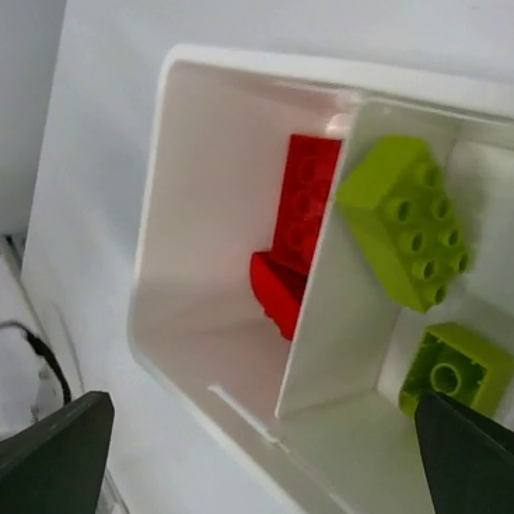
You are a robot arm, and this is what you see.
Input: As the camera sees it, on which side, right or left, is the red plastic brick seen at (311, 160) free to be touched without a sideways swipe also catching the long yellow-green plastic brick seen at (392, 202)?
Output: Left
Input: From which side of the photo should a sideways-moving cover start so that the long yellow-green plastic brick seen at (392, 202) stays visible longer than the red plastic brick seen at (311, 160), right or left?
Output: Left
